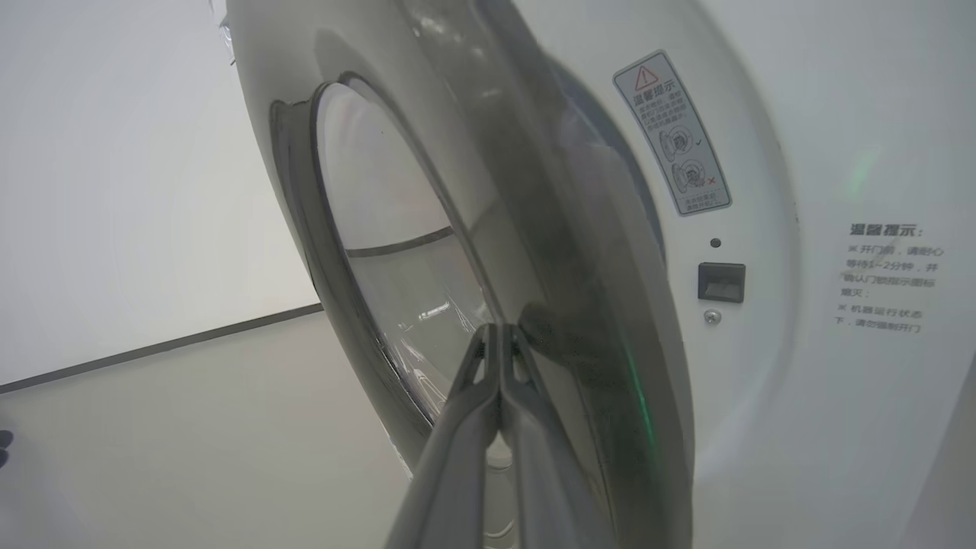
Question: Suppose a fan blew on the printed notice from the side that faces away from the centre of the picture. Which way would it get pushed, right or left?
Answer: left

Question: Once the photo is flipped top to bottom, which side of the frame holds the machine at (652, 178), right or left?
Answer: right

